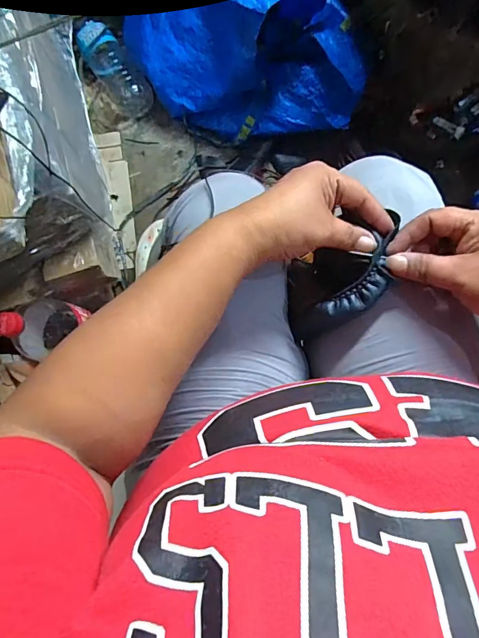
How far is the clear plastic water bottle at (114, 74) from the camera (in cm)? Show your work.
Edge pixels: (81, 23), (147, 114)
Real span ≈ 22.8 cm
Span in pixels = sqrt((147 - 81)^2 + (114 - 23)^2) = 112 px
Focal length ≈ 420 px
Distance = focal length * real span / span in pixels = 420 * 22.8 / 112 = 85.5 cm
